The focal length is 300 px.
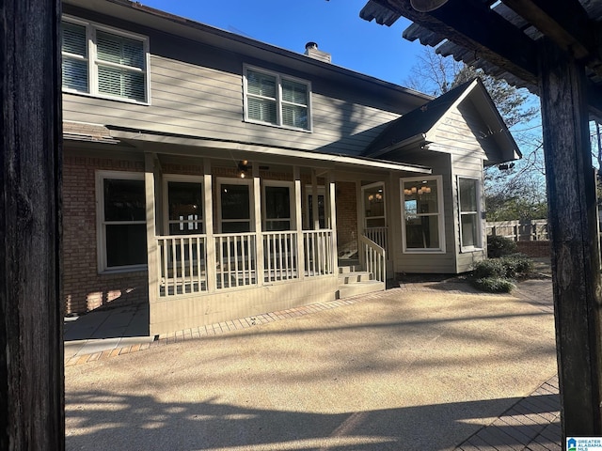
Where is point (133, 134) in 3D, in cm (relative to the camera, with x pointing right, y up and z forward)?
(-244, 132, 441)

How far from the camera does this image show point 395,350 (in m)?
3.96

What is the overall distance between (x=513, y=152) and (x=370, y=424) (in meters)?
9.90

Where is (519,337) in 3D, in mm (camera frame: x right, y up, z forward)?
(3075, -1580, 4270)

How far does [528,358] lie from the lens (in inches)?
142

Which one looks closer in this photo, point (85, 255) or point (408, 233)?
point (85, 255)

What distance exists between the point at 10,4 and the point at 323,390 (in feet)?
10.9

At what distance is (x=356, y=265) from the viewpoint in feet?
27.6

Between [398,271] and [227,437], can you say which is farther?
[398,271]

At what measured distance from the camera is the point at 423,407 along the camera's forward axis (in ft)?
8.93

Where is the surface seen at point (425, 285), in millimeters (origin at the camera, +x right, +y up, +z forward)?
(3156, -1513, 7691)

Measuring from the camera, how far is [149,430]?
2.52 m

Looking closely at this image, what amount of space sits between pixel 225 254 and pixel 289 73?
5.33 meters

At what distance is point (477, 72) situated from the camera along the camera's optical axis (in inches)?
624

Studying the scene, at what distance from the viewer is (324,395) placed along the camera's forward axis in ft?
9.75

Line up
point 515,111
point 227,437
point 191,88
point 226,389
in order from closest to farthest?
point 227,437 → point 226,389 → point 191,88 → point 515,111

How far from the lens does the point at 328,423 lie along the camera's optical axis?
8.33ft

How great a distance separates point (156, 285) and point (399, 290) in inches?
206

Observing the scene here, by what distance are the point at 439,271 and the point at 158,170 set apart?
289 inches

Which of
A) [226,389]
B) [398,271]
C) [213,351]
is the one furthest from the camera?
[398,271]

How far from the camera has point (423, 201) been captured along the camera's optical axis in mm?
8492

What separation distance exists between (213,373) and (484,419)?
2706mm

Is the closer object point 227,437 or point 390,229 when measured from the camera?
point 227,437
